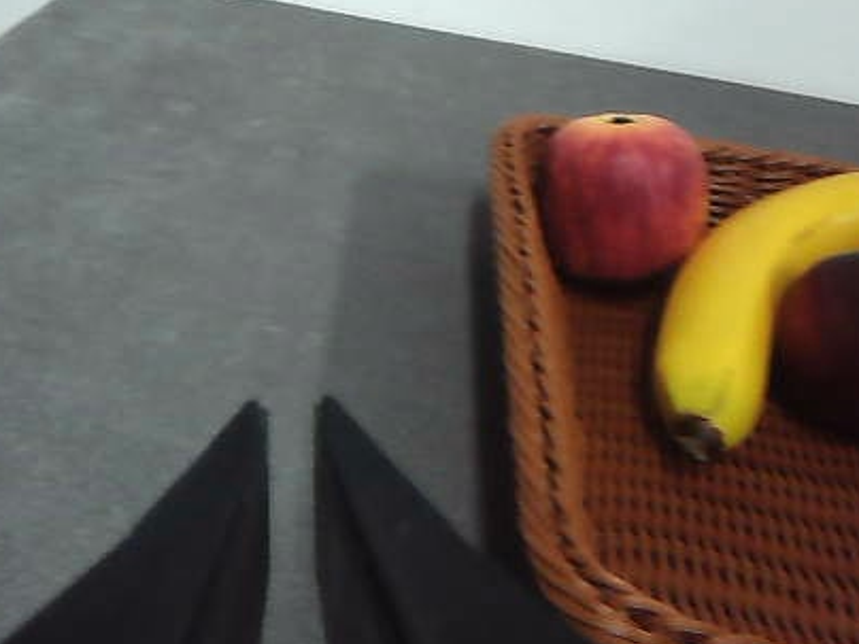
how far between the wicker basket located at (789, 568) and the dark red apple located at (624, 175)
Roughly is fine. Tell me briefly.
About 16 centimetres, straight-line.
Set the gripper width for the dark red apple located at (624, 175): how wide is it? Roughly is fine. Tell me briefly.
Around 7 centimetres, I'd say.
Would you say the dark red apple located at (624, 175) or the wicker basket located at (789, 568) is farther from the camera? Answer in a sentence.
The farther one is the dark red apple.
